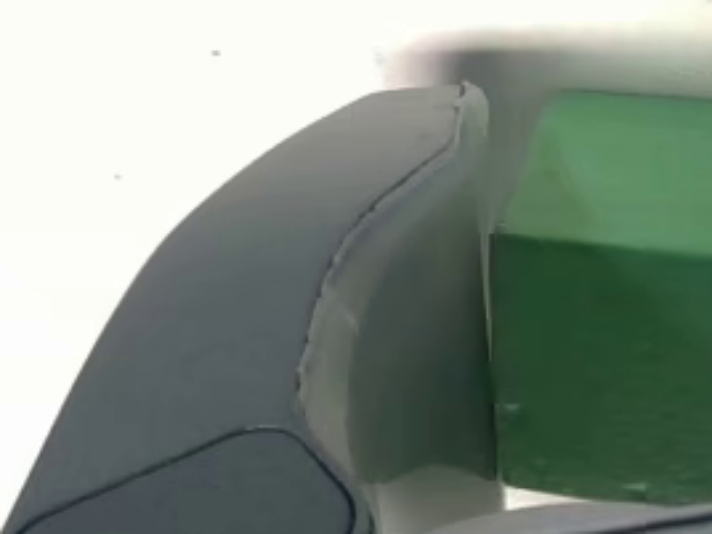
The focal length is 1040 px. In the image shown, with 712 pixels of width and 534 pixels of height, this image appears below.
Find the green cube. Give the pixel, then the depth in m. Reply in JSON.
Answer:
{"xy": [673, 301], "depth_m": 0.115}

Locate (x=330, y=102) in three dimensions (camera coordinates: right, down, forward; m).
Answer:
(-0.004, -0.025, 0.159)

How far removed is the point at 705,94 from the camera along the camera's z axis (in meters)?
0.137

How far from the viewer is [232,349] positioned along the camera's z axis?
0.084 metres

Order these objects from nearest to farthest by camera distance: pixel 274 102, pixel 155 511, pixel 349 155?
pixel 155 511 → pixel 349 155 → pixel 274 102

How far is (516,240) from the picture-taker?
0.117 metres

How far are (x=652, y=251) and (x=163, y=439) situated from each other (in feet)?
0.195

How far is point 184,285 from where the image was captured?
0.091m

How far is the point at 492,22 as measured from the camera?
142 millimetres

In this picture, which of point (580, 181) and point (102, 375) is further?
point (580, 181)

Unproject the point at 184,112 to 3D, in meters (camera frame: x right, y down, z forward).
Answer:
(-0.027, -0.025, 0.170)

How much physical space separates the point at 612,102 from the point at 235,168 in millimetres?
65

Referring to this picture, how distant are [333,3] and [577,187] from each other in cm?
4.9

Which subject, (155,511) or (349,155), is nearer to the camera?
(155,511)

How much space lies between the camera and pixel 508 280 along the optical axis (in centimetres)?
12.0

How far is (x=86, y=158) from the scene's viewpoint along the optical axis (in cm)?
18.2

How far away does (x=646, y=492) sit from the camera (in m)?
0.130

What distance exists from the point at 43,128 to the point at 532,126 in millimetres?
85
